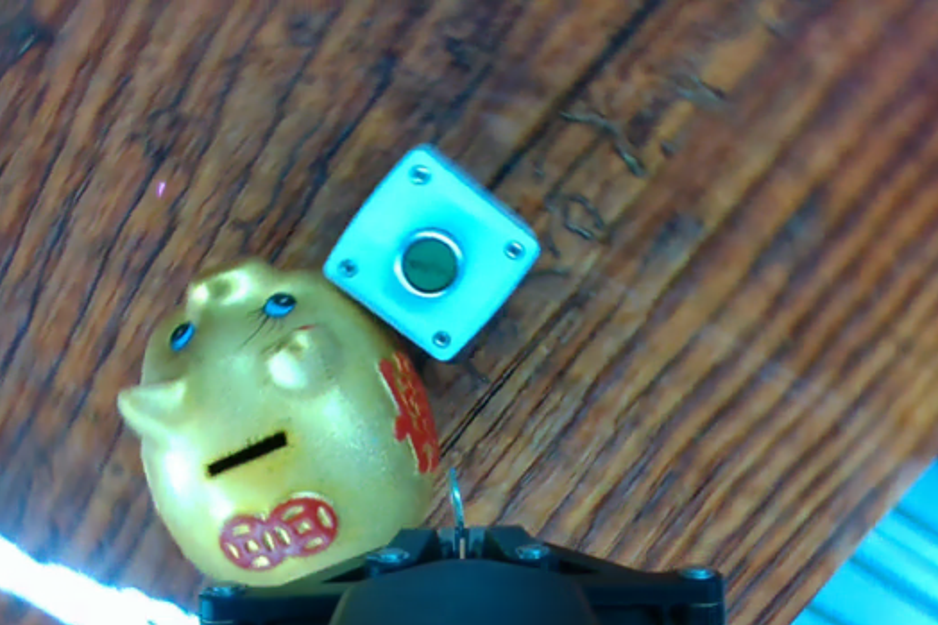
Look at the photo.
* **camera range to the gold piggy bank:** 330 mm
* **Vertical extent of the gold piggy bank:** 126 mm
